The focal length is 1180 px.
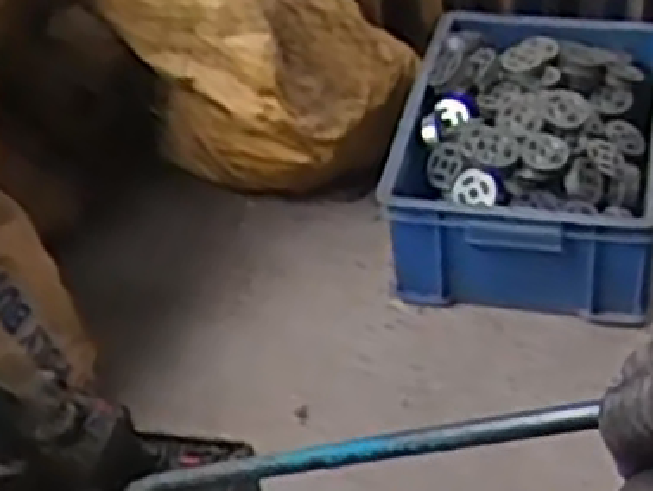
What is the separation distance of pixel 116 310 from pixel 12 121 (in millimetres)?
317

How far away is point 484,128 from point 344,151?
0.171 m

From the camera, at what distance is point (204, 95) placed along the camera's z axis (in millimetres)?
1399

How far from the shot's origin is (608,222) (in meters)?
1.247

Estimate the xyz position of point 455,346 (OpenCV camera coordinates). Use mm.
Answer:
(144, 113, 1314)

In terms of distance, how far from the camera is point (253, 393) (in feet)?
4.131

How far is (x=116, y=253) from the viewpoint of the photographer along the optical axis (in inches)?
53.68

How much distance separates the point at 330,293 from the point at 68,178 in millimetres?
333

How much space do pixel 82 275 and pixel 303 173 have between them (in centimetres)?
30.0

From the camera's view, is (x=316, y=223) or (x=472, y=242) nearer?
(x=472, y=242)

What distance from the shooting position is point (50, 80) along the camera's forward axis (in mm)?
1498

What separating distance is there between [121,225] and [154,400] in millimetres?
246

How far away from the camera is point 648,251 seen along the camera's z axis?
121.8 centimetres

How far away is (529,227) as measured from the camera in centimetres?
123.9

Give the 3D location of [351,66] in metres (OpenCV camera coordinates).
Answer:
(0.033, -0.226, 1.514)

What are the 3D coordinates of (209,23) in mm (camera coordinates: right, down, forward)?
(-122, -235, 1293)

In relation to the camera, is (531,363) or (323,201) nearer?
(531,363)

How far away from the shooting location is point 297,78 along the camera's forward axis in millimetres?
1468

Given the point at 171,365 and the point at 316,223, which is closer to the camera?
the point at 171,365

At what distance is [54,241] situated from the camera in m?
1.327

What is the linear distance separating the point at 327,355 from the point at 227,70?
1.086 ft
